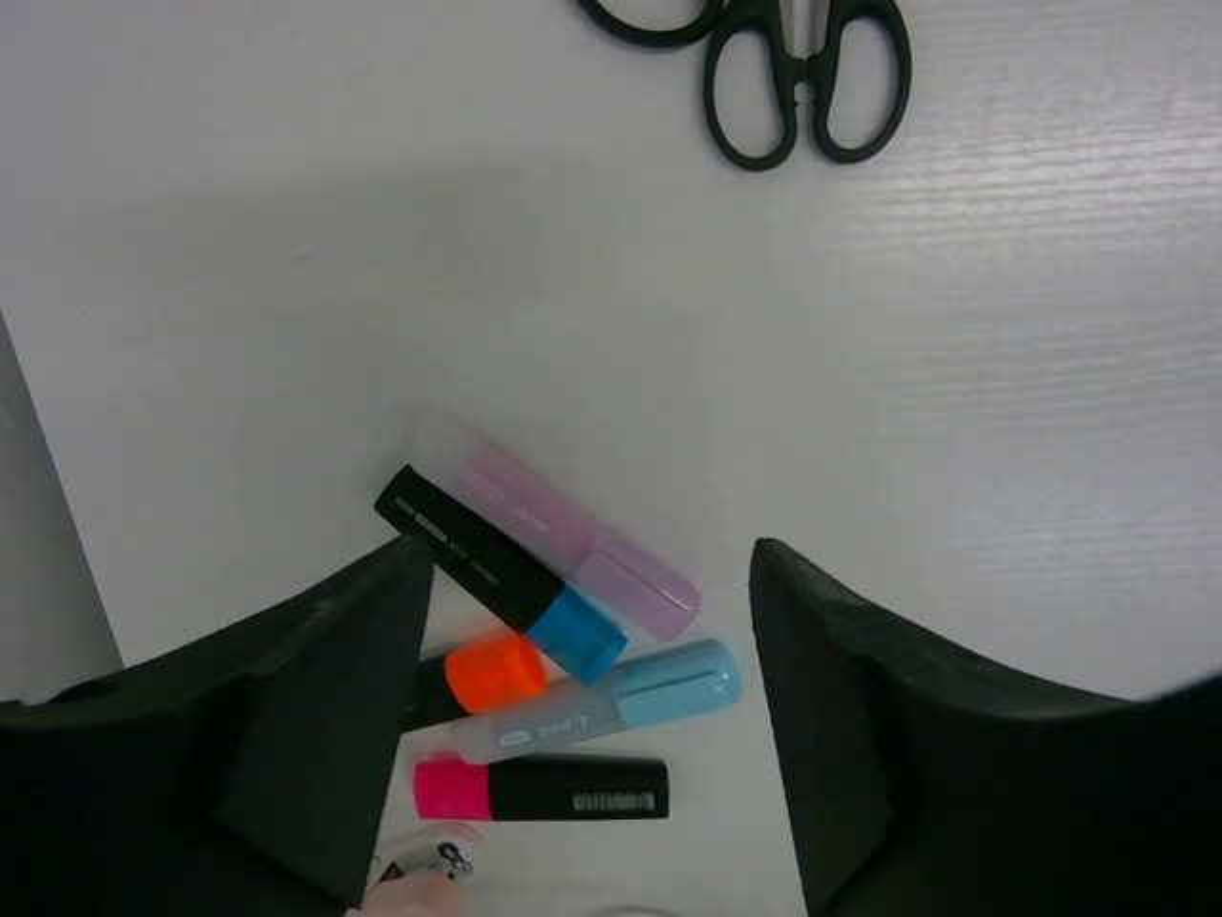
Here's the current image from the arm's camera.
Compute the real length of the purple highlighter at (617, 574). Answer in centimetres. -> Around 11.8 centimetres long.
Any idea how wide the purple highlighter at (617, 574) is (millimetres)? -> I'd estimate 24 millimetres.
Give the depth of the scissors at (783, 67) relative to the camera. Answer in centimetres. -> Around 21.5 centimetres.
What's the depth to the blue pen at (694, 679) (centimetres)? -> Depth: 27.2 centimetres.
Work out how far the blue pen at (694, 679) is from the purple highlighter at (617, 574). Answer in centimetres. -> Looks like 4.9 centimetres.
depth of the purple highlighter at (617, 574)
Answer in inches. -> That's 10.3 inches.
